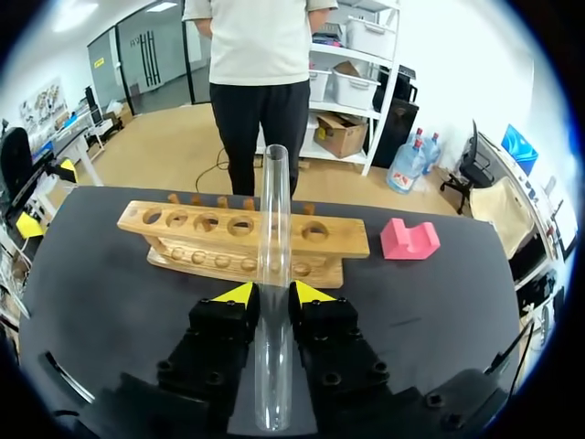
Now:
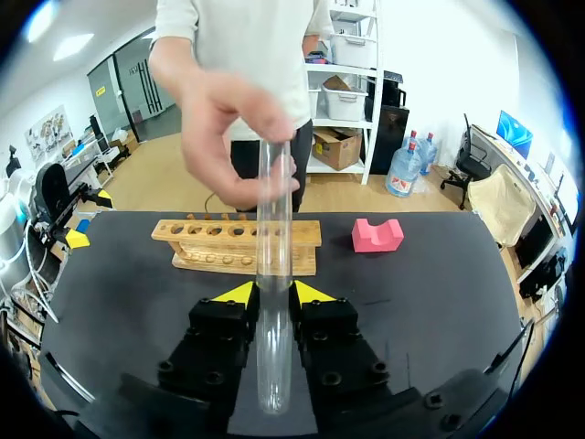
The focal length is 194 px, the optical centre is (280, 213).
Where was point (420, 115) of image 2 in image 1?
[429, 114]
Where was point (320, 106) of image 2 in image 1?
[327, 90]
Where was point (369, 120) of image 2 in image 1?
[378, 110]
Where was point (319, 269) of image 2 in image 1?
[343, 279]
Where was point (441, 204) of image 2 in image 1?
[438, 206]
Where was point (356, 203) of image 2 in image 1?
[355, 194]
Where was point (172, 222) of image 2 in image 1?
[147, 206]
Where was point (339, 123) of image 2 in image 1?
[346, 110]
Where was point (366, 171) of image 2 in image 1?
[367, 162]
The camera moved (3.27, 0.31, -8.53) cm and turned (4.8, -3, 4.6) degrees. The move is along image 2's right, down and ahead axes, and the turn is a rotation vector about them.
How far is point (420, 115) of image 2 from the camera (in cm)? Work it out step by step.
In image 1: (429, 114)
Lens distortion: too large to triangulate
Estimated depth ≈ 146.2 cm
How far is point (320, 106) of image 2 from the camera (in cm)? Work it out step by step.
In image 1: (327, 90)
Lens distortion: too large to triangulate
Estimated depth ≈ 136.8 cm
